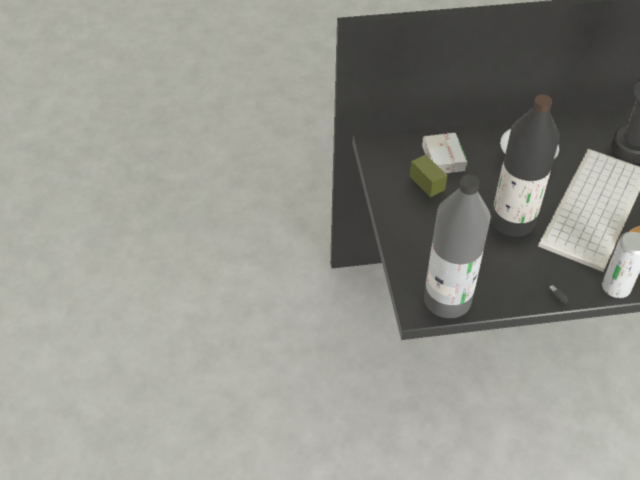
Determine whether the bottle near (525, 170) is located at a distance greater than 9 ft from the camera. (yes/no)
no

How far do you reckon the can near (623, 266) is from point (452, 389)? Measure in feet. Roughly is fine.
3 ft

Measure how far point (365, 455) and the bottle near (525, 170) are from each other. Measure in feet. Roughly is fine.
3 ft

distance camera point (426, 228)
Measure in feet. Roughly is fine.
6 ft

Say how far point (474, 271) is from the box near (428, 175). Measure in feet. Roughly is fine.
1 ft

